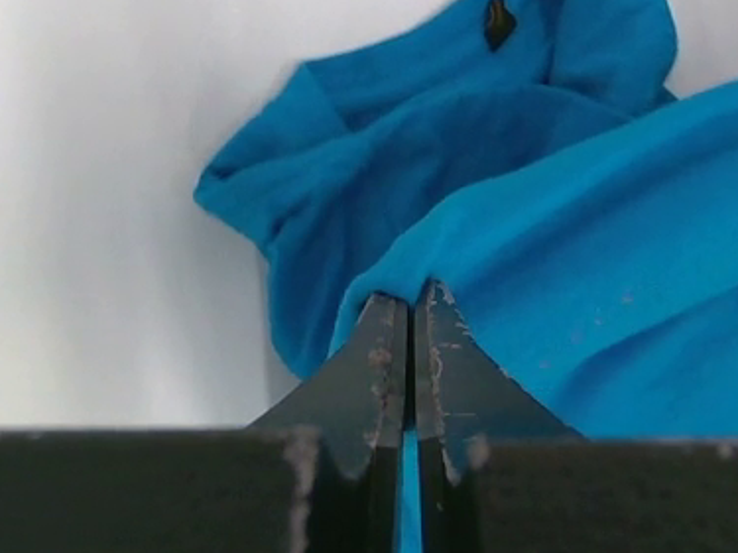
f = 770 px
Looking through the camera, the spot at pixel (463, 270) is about 15.5cm away.
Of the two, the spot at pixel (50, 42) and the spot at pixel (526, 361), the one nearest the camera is the spot at pixel (526, 361).
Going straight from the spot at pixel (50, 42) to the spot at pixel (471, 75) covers 14.3cm.
